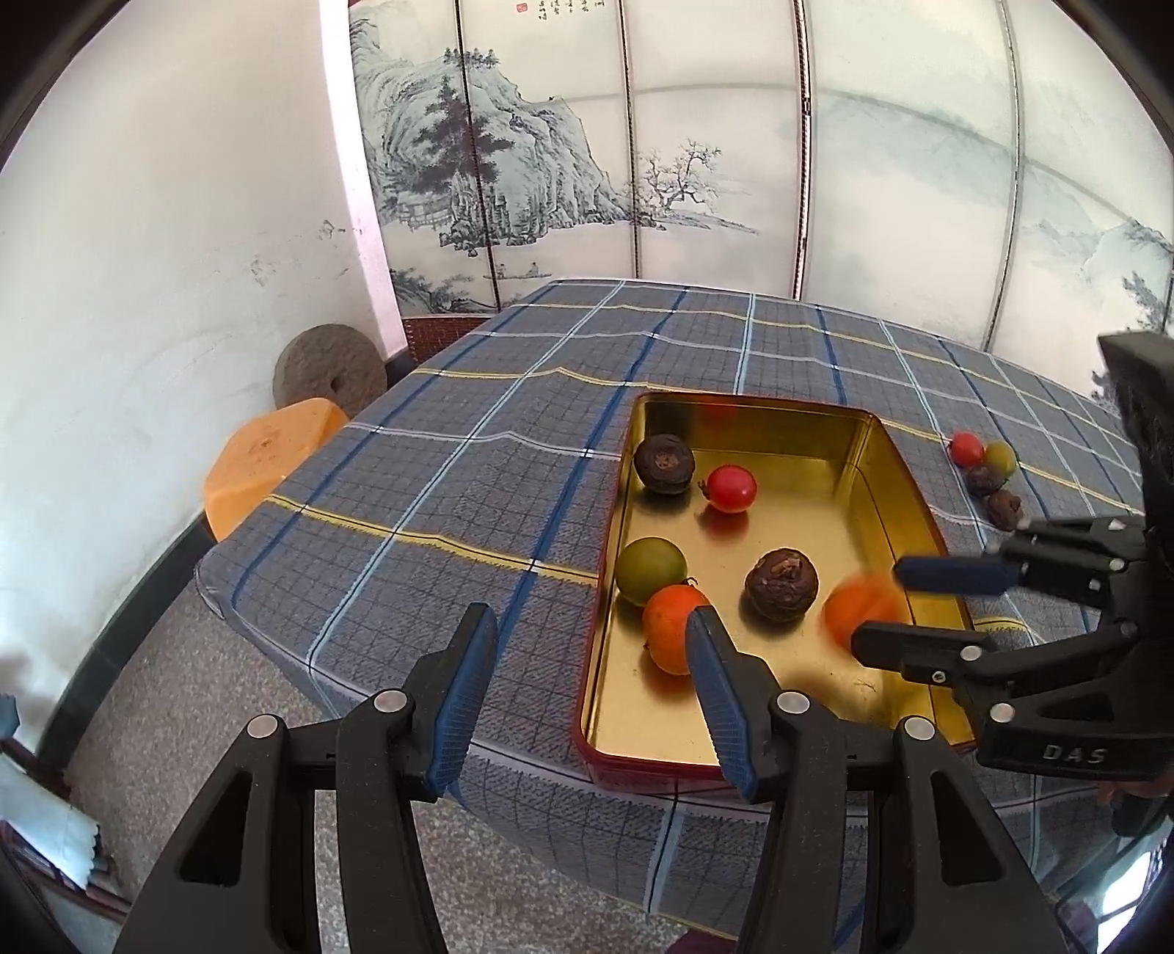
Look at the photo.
If this photo were flipped upside down, would the screen appear below the red tomato seen at (x=732, y=489)?
A. no B. yes
-> B
In a nearest-first ordering of the green fruit seen at (x=650, y=571) and the screen by distance from the camera, would placing the screen first be correct or wrong?
A. correct B. wrong
-> B
